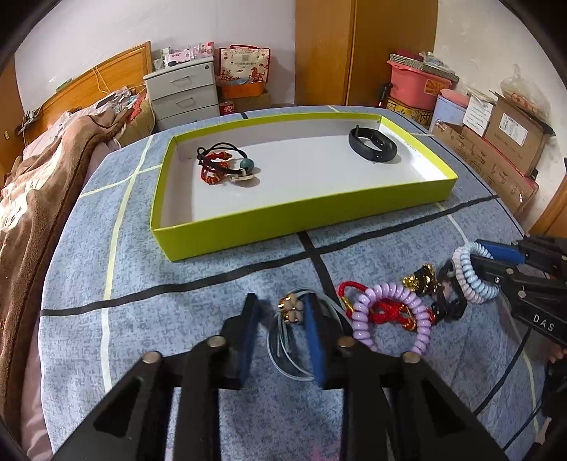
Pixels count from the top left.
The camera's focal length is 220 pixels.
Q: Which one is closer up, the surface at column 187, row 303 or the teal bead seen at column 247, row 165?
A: surface at column 187, row 303
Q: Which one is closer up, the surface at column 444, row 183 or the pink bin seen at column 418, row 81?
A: surface at column 444, row 183
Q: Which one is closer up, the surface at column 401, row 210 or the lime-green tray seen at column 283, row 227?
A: lime-green tray seen at column 283, row 227
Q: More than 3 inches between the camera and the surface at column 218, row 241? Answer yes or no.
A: yes
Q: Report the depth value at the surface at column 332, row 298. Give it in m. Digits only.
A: 0.127
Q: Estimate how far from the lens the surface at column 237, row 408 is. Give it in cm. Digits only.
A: 8.8
